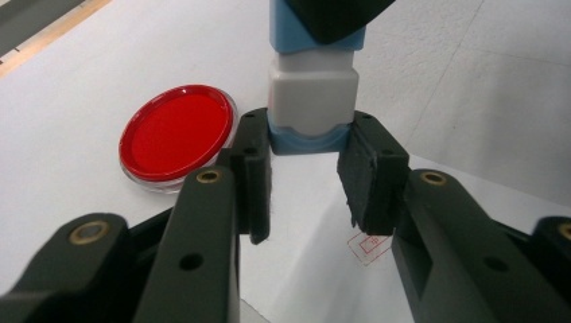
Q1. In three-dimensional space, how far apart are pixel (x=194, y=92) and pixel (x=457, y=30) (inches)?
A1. 7.4 in

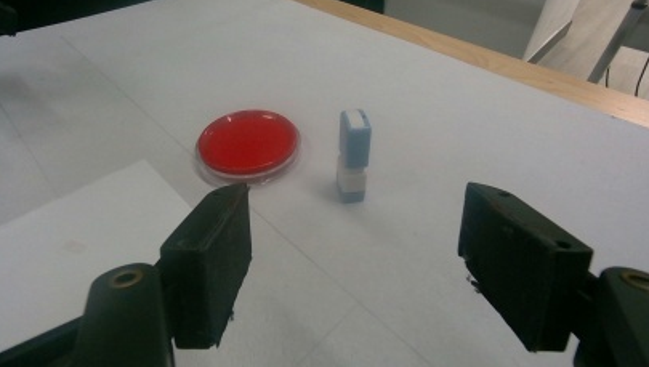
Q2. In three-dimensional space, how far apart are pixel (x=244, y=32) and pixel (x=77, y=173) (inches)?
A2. 10.8 in

